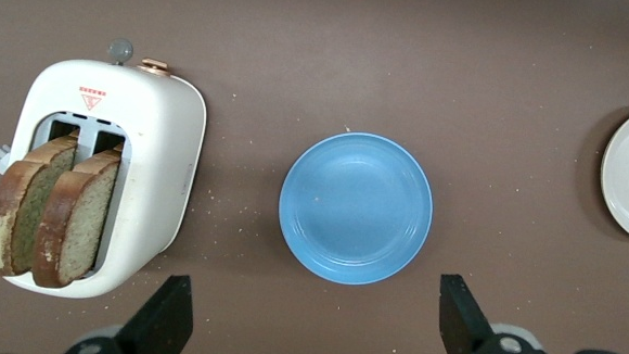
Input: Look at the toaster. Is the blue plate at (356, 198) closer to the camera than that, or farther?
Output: farther
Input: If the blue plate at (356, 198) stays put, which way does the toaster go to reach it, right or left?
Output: right
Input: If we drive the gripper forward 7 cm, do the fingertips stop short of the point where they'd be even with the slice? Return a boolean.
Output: true
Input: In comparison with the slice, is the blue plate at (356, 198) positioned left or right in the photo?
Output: right
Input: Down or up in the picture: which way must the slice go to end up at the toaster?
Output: up
